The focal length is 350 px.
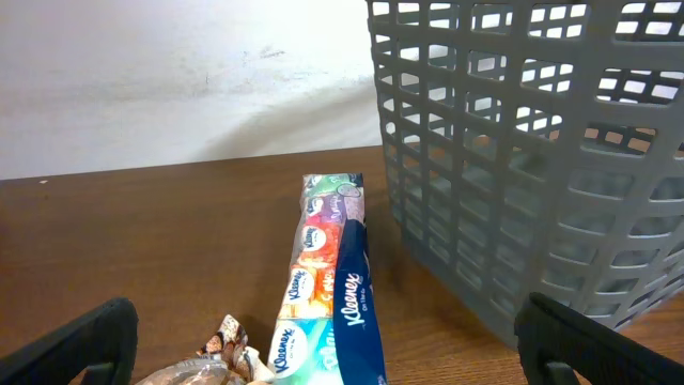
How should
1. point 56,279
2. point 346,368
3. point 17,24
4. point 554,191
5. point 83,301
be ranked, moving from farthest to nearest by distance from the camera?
point 17,24, point 56,279, point 83,301, point 346,368, point 554,191

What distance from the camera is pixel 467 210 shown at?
245mm

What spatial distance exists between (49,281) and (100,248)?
0.059 m

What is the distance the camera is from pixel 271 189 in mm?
521

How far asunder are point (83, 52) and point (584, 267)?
0.652 metres

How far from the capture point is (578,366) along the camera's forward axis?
0.070 meters

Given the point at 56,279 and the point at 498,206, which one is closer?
the point at 498,206

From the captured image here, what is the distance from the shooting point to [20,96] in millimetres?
529

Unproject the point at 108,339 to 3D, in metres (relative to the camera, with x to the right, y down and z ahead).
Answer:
(-0.056, 0.035, 0.081)

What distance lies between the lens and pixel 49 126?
55.8 centimetres

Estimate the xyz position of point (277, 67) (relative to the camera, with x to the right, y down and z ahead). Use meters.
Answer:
(-0.103, -0.199, 0.547)

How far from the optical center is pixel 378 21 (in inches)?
10.03

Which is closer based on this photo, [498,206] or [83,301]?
[498,206]

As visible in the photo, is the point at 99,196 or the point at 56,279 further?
the point at 99,196

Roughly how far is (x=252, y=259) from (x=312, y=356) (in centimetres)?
19.1

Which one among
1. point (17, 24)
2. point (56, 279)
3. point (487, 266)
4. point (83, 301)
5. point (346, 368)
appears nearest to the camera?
point (346, 368)

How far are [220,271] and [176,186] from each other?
23.9 centimetres

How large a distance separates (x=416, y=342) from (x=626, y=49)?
0.240 m

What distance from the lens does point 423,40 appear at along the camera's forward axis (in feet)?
0.700

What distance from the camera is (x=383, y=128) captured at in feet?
1.031

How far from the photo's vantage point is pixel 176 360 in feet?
0.925

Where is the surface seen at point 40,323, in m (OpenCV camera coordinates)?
(-0.284, 0.122, 0.323)
